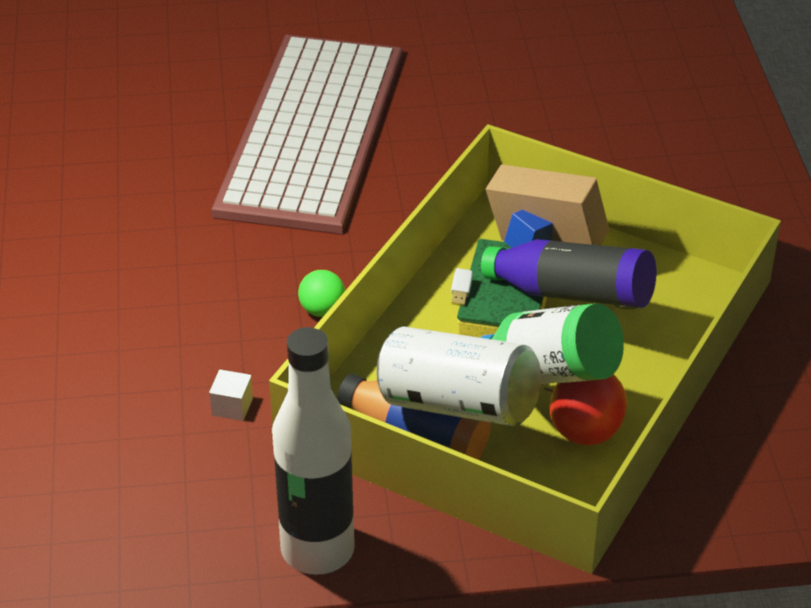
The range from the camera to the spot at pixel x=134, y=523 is 1.55 m.
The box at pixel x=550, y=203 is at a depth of 1.70 m.
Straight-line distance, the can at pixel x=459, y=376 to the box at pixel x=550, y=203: 0.27 m.
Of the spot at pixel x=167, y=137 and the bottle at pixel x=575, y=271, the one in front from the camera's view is the bottle at pixel x=575, y=271.
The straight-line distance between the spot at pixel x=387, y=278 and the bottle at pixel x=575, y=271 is 0.18 m.
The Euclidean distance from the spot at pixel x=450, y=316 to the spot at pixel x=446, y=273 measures 0.06 m.
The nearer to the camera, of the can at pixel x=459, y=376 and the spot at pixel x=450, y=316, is the can at pixel x=459, y=376.
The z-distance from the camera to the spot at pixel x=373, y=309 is 1.71 m.
